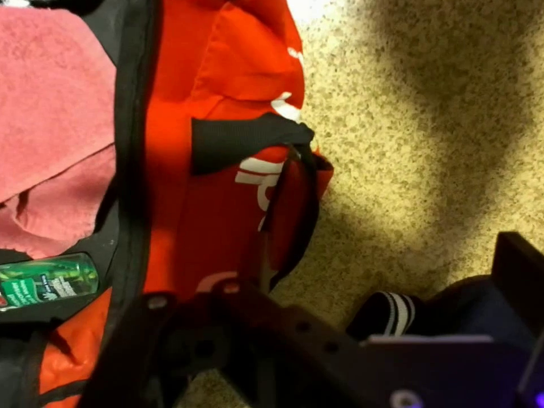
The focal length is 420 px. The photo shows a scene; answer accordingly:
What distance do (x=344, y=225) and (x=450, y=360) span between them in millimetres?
299

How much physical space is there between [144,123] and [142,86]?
0.88 inches

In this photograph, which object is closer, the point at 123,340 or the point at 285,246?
the point at 123,340

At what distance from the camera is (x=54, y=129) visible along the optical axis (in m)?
0.285

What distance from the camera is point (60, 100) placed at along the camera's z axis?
0.284 metres

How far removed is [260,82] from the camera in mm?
244

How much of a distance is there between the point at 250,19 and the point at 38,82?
14.9 centimetres

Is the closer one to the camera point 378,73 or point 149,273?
point 149,273

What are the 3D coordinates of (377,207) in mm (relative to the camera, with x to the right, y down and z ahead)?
(98, 3, 380)

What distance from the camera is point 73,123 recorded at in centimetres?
28.8

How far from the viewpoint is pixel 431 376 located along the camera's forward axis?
3.26 inches

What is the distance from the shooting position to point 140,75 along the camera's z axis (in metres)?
0.209

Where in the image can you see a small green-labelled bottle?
(49, 281)

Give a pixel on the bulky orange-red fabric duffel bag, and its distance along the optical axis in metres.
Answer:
(246, 73), 0.238 metres

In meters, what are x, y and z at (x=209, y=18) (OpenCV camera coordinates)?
(-0.031, -0.094, 0.213)

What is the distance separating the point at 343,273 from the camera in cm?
40.0

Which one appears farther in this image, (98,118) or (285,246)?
(285,246)

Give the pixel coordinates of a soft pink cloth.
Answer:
(15, 114)

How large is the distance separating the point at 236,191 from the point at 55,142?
0.402ft

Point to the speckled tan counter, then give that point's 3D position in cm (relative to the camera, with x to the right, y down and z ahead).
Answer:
[377,141], at (9.3, -5.5, 36.1)

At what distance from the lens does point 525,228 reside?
39.2cm
